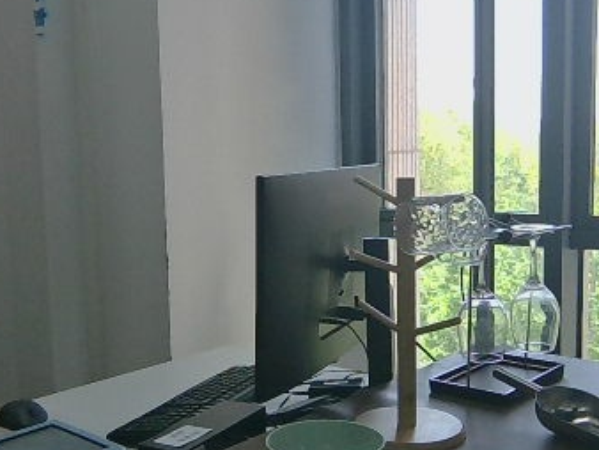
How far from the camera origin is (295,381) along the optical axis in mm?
1235

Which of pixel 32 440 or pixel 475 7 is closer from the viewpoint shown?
pixel 32 440

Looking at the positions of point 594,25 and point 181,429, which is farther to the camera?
point 594,25

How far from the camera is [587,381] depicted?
4.301ft

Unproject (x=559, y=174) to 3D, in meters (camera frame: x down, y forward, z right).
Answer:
(-0.174, 2.871, 0.897)

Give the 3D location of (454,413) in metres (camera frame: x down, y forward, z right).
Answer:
(0.271, 1.180, 0.222)

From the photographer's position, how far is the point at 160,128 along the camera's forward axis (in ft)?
8.518

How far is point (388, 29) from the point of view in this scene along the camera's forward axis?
3.411 meters

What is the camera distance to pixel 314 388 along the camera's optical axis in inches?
56.47

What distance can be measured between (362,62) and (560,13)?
0.844m

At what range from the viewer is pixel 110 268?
2.776m

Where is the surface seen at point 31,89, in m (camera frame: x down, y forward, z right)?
(-0.455, 2.769, -0.901)

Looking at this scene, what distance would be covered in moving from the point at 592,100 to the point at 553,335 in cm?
172.5

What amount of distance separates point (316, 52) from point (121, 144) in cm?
96.4

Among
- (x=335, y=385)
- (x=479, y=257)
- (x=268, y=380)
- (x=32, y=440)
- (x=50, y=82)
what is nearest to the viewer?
(x=479, y=257)

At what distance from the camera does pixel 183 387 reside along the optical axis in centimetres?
168.4

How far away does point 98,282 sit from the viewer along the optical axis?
2.814 metres

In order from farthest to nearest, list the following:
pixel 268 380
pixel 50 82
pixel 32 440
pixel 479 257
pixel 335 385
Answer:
1. pixel 50 82
2. pixel 335 385
3. pixel 32 440
4. pixel 268 380
5. pixel 479 257

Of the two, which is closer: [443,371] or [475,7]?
[443,371]

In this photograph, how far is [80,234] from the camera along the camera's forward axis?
2.831 metres

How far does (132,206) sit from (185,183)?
7.47 inches

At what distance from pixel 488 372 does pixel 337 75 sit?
2255 mm

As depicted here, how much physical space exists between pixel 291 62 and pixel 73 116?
851 millimetres
